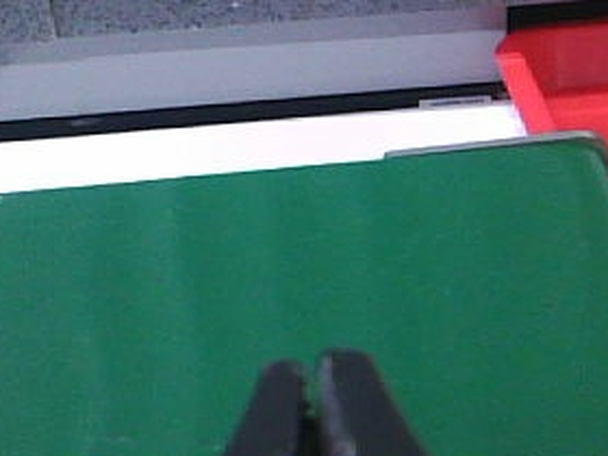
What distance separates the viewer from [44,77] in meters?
0.555

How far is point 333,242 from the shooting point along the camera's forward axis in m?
0.332

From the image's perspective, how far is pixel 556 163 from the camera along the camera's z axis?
1.175ft

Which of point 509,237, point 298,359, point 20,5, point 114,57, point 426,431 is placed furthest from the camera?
point 114,57

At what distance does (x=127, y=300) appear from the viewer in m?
0.316

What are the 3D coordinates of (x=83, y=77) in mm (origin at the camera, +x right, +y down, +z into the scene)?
(-115, -79, 556)

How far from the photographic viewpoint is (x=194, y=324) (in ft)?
0.996

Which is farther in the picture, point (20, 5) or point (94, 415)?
point (20, 5)

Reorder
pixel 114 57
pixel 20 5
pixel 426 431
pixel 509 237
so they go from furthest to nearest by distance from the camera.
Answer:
1. pixel 114 57
2. pixel 20 5
3. pixel 509 237
4. pixel 426 431

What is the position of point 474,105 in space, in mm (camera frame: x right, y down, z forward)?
(89, -64, 553)

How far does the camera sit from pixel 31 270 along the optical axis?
1.093 feet

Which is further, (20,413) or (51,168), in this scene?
(51,168)

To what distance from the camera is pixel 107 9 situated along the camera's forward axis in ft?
1.683

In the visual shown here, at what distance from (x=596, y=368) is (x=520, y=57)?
280 mm

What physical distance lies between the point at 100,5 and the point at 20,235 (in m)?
0.196

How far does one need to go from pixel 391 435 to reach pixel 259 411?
0.013 m

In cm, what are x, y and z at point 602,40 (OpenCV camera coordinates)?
(15.0, -9.4, 53.2)

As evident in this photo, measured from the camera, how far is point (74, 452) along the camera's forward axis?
0.874 ft

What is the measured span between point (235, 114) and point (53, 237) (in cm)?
23.3

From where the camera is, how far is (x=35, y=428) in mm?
275

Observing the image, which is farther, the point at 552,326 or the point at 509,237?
the point at 509,237

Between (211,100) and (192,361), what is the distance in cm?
29.3
